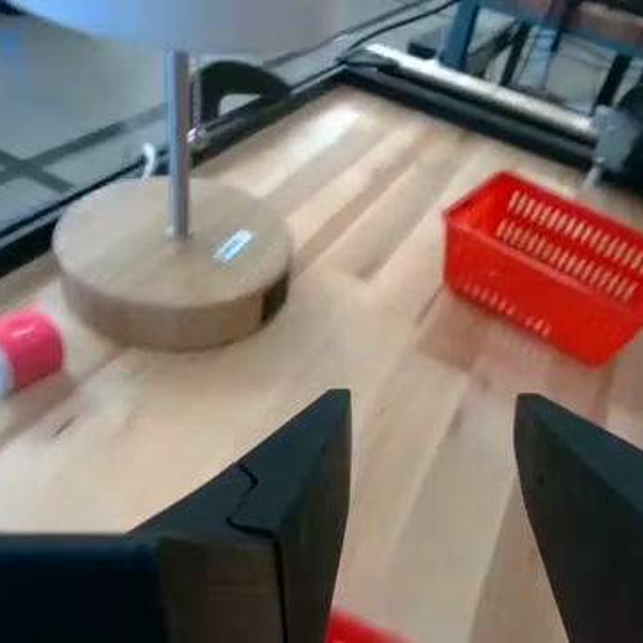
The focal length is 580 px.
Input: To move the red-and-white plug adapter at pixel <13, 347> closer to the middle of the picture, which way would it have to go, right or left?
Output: right
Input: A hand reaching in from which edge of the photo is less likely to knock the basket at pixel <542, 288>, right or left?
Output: left
